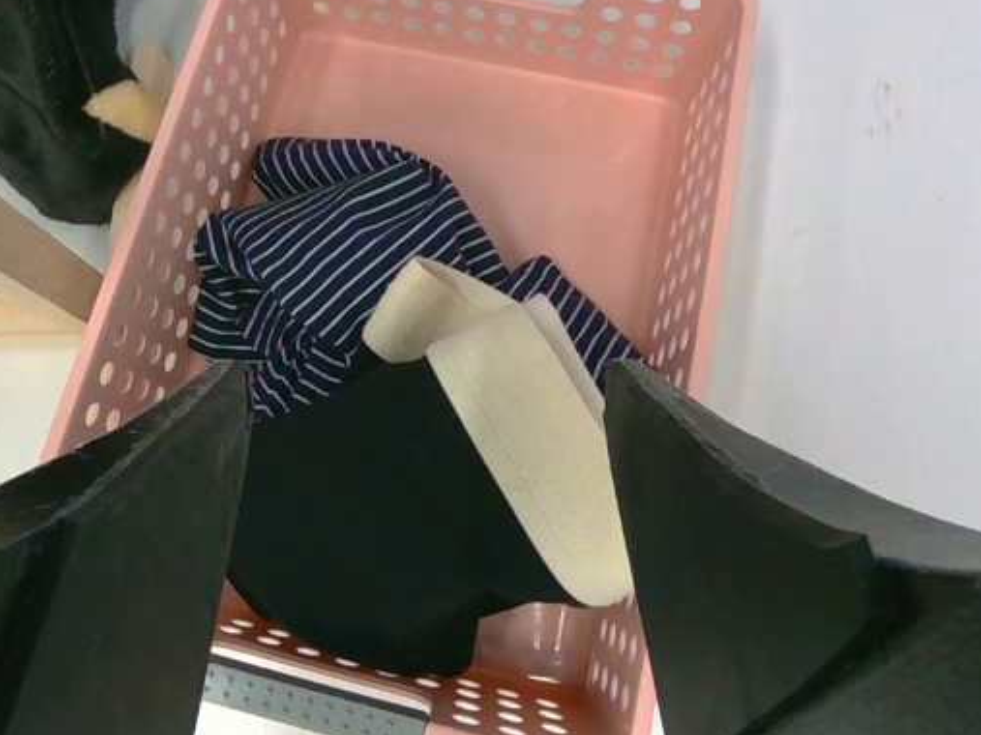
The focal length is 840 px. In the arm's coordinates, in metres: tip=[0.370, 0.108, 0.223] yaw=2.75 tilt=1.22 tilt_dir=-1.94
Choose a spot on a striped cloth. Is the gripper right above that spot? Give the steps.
Striped cloth: at (302, 254)
Where the gripper would land: (442, 457)
Gap right in the image: about -0.054 m
Gap up in the image: about 0.079 m
Image right, in the arm's axes = (cos(yaw), sin(yaw)) = (cos(2.75), sin(2.75)) = (-0.924, 0.382)
Image up, in the arm's axes = (-sin(yaw), cos(yaw)) = (-0.382, -0.924)
Move = gap right * image right + gap up * image up = -0.054 * (-0.924, 0.382) + 0.079 * (-0.382, -0.924) = (0.020, -0.094) m
Goal = tip + move = (0.370, 0.108) + (0.020, -0.094) = (0.390, 0.014) m
Distance to move = sqrt(0.020^2 + (-0.094)^2) = 0.096 m
Lined up (within 0.02 m)? 0.096 >= 0.02, so no
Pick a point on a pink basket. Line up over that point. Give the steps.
Pink basket: at (571, 103)
Where the gripper would land: (442, 457)
Gap right in the image: about 0.059 m
Gap up in the image: about 0.177 m
Image right, in the arm's axes = (cos(yaw), sin(yaw)) = (cos(2.75), sin(2.75)) = (-0.924, 0.382)
Image up, in the arm's axes = (-sin(yaw), cos(yaw)) = (-0.382, -0.924)
Move = gap right * image right + gap up * image up = 0.059 * (-0.924, 0.382) + 0.177 * (-0.382, -0.924) = (-0.122, -0.141) m
Goal = tip + move = (0.370, 0.108) + (-0.122, -0.141) = (0.248, -0.033) m
Distance to move = sqrt((-0.122)^2 + (-0.141)^2) = 0.186 m
Lined up to begin with (within 0.02 m)? 0.186 >= 0.02, so no
